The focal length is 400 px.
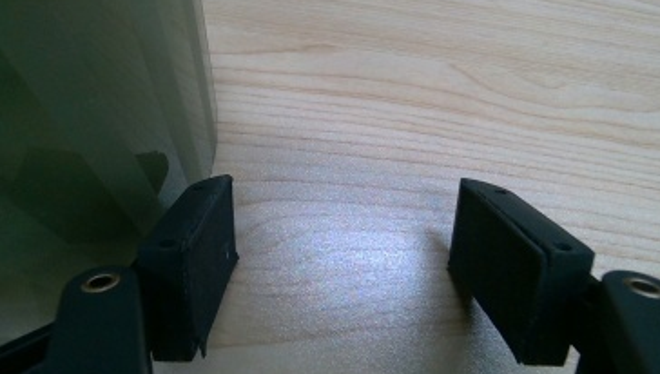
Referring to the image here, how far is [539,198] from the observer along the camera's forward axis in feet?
0.402

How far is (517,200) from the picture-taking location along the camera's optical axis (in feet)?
0.270

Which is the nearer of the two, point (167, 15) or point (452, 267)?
point (167, 15)

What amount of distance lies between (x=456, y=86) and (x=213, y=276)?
0.358ft

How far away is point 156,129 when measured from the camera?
0.065 meters

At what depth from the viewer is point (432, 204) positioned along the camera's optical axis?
0.119 metres

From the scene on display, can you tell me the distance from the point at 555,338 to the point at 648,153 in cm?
9.8

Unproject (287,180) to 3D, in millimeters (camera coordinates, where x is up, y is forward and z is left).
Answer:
(2, 120, 13)

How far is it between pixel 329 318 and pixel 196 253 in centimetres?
4.7

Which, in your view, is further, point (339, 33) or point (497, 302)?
point (339, 33)

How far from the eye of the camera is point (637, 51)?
0.514ft

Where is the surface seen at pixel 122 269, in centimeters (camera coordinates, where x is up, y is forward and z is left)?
(-1.3, 6.2, 3.4)

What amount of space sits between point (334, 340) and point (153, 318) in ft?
0.160

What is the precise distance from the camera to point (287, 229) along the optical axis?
0.369 ft

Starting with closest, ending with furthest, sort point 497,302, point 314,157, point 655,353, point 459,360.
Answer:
1. point 655,353
2. point 497,302
3. point 459,360
4. point 314,157

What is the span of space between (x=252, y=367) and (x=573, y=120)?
0.424ft

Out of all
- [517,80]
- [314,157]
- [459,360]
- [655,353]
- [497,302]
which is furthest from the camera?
[517,80]

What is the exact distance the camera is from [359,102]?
137 millimetres

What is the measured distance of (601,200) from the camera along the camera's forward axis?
0.124m

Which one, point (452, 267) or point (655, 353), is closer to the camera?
point (655, 353)

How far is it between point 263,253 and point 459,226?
5.2 cm

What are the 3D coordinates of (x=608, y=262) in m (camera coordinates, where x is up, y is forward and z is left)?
(-0.021, 0.114, -0.078)

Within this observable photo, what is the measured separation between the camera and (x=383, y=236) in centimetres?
11.3
